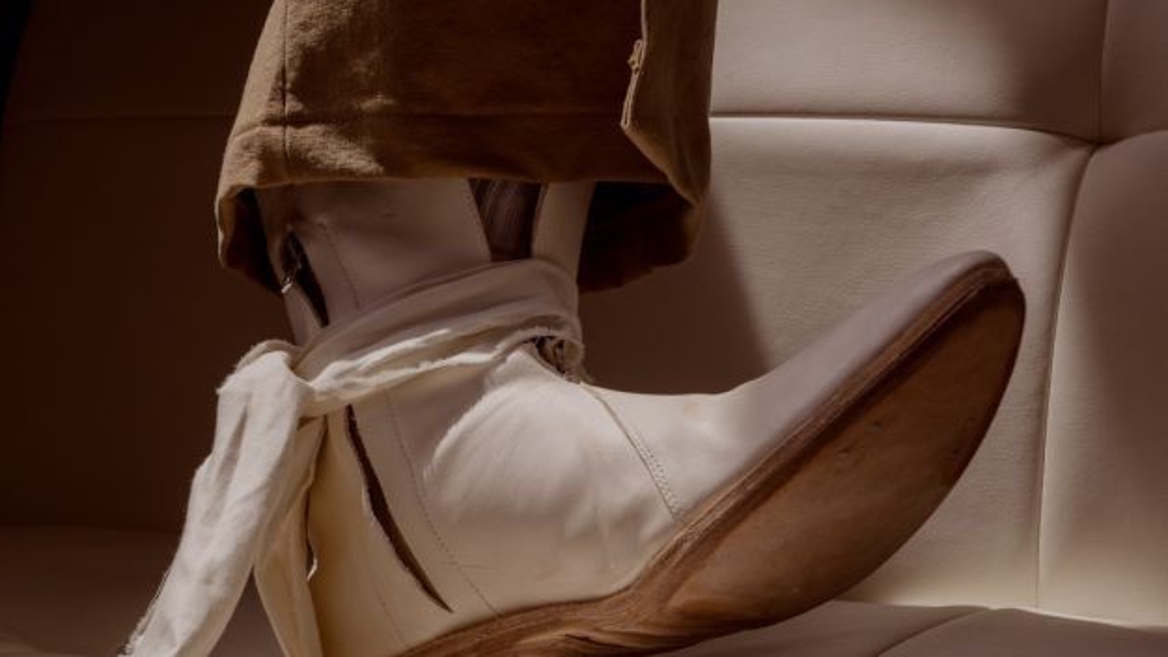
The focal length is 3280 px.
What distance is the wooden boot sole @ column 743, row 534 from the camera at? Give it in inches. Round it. 44 inches
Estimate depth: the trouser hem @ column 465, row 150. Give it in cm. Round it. 118 centimeters
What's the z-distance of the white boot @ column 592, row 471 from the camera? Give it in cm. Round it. 115 centimeters
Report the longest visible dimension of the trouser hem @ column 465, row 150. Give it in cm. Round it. 17 centimeters
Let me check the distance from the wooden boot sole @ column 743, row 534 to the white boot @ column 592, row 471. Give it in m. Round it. 0.06 meters
